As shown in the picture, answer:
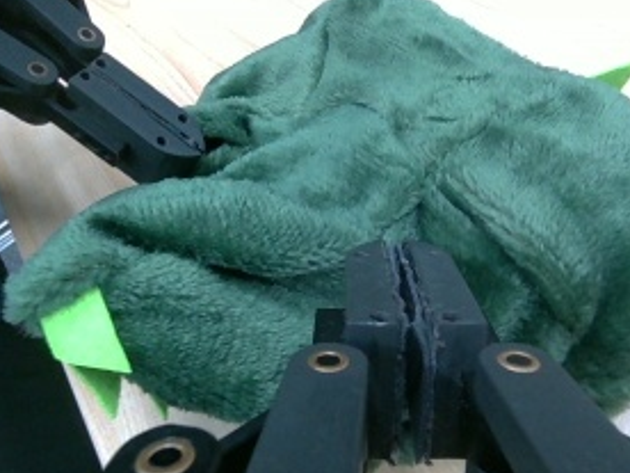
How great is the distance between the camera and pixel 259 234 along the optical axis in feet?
0.363

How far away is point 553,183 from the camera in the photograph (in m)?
0.118

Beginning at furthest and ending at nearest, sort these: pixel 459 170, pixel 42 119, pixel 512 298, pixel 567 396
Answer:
pixel 42 119 → pixel 459 170 → pixel 512 298 → pixel 567 396

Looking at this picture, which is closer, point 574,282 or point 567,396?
point 567,396

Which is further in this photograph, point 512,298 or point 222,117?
point 222,117

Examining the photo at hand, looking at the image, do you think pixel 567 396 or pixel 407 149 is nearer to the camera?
pixel 567 396

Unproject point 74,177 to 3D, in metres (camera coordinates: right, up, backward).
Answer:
(-0.125, 0.031, -0.268)

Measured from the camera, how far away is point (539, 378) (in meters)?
0.061

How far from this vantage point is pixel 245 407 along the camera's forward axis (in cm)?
10.7

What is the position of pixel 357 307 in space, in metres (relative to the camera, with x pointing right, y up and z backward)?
(0.007, -0.011, -0.079)

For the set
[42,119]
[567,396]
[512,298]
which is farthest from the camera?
[42,119]

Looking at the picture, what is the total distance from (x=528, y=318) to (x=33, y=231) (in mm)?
240

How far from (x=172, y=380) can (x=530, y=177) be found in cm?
9.7

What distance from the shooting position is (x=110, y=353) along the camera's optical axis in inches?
4.68

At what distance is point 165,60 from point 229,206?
0.701 ft

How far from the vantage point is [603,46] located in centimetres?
20.3

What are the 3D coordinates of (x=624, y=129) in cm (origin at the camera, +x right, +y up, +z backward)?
(7.8, 2.7, -12.0)

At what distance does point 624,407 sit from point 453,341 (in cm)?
7.0

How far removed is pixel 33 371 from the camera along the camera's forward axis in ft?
0.689

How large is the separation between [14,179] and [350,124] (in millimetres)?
227

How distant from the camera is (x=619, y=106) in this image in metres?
0.124

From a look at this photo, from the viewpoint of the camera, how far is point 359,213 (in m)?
0.114

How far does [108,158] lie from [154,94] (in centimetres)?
2.4
